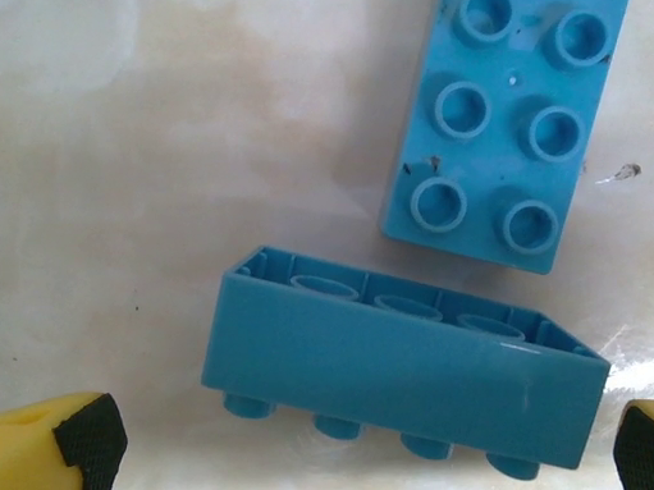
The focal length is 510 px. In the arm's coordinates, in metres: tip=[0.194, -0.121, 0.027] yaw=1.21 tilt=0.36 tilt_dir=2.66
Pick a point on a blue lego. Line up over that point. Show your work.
Blue lego: at (403, 369)
Where the gripper would land: (367, 422)
Gap right in the picture ≈ 0.005 m
Gap up in the picture ≈ 0.015 m
Picture right, in the arm's axes = (cos(yaw), sin(yaw)) = (cos(1.21), sin(1.21)) = (0.353, 0.936)
Picture up, in the arm's axes = (-sin(yaw), cos(yaw)) = (-0.936, 0.353)
Move = gap right × picture right + gap up × picture up = 0.005 × (0.353, 0.936) + 0.015 × (-0.936, 0.353) = (-0.012, 0.010) m
New position = tip + move = (0.194, -0.121) + (-0.012, 0.010) = (0.182, -0.111) m
Distance to move = √((-0.012)² + 0.010²) = 0.016 m
Already lined up (within 0.02 m)? 0.016 < 0.02, so yes
